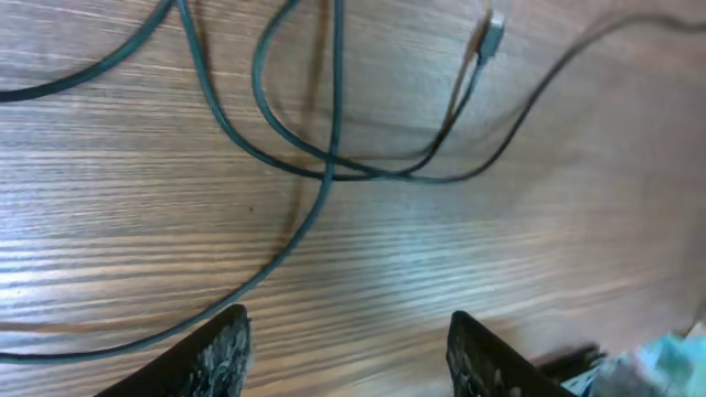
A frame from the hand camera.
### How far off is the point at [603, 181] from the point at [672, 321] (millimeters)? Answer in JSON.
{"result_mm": 512}

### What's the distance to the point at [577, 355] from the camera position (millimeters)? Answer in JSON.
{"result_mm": 485}

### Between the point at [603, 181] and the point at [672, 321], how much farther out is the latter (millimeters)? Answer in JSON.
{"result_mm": 307}

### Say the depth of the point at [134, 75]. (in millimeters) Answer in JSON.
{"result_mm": 135}

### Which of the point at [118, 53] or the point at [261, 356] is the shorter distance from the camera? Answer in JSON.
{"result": "point at [118, 53]"}

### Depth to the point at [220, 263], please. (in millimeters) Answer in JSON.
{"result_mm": 185}

